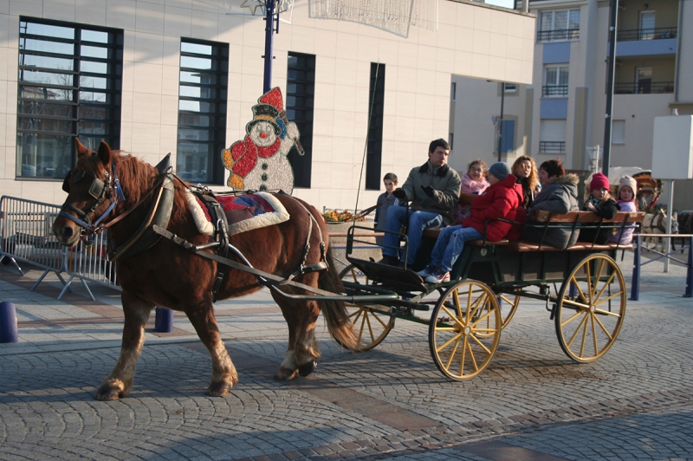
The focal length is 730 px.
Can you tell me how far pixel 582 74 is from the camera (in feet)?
146

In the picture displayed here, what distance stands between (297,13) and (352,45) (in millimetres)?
1947

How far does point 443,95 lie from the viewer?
23250mm

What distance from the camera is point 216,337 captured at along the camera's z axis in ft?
19.2

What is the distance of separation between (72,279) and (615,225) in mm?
7359

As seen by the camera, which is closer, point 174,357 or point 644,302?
point 174,357

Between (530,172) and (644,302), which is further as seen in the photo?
(644,302)

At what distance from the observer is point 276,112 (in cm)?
1188

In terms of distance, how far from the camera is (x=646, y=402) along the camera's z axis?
639 centimetres

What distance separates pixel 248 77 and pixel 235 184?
805 centimetres

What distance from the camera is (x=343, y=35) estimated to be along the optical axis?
20969 millimetres

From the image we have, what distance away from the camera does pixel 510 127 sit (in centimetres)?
4353

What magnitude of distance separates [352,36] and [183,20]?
16.8ft

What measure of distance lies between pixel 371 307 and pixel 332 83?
1439 cm

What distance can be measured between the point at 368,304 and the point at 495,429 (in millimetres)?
1958

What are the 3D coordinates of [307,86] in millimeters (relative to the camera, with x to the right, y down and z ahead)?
(-1122, -4106, 20766)

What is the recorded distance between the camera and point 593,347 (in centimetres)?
833

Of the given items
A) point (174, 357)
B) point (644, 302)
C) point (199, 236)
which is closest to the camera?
point (199, 236)

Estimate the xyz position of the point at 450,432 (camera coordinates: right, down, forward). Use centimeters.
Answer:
(76, 149, 537)

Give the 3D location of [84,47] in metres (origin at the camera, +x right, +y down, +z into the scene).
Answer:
(-6.22, -4.35, 17.33)

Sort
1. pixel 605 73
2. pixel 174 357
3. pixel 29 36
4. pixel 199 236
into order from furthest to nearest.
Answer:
1. pixel 605 73
2. pixel 29 36
3. pixel 174 357
4. pixel 199 236

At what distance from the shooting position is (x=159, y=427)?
5.17 meters

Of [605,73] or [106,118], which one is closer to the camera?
[106,118]
